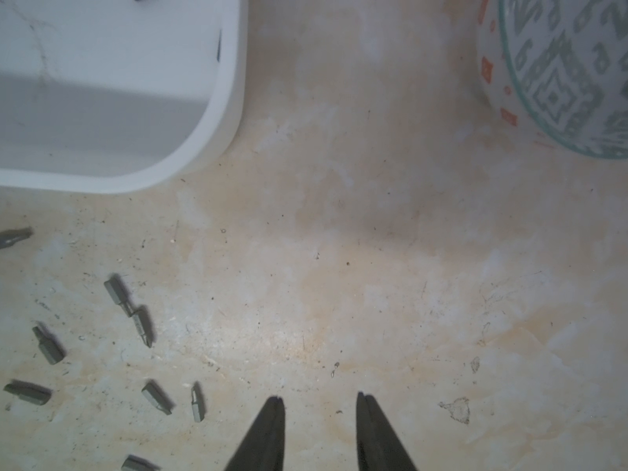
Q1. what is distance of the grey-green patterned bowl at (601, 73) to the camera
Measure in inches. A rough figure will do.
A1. 6 in

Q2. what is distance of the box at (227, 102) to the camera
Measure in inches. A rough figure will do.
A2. 4 in

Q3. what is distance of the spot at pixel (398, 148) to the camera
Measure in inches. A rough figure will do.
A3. 6 in

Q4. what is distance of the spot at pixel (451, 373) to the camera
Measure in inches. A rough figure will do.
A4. 7 in

